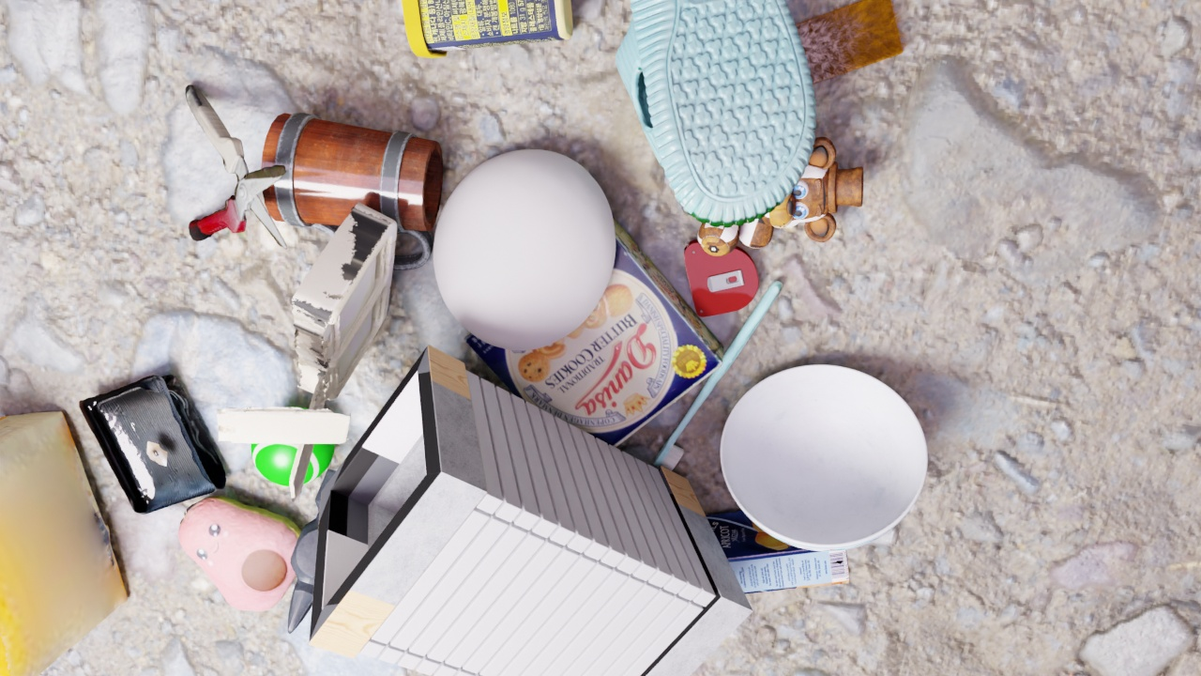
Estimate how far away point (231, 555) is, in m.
0.72
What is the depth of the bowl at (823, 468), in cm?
64.7
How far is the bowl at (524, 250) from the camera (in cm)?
61.9
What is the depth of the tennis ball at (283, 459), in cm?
70.7
